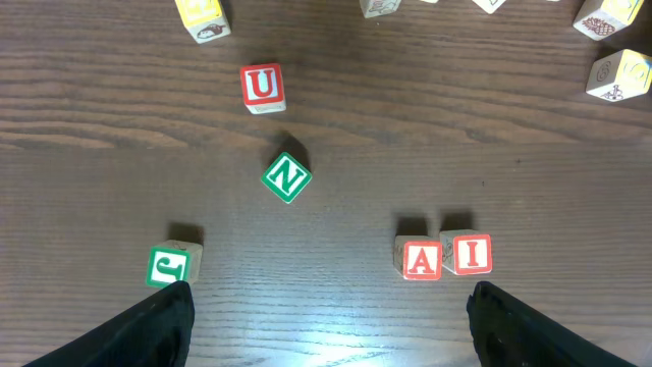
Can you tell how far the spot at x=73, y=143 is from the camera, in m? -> 0.272 m.
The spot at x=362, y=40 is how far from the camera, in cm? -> 28.5 cm.
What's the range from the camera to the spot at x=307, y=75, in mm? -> 282 mm.
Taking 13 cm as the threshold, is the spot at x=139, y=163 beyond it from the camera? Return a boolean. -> True
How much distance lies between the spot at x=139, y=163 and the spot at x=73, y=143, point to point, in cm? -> 5.6 cm.
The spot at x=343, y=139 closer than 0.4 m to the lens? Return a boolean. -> True
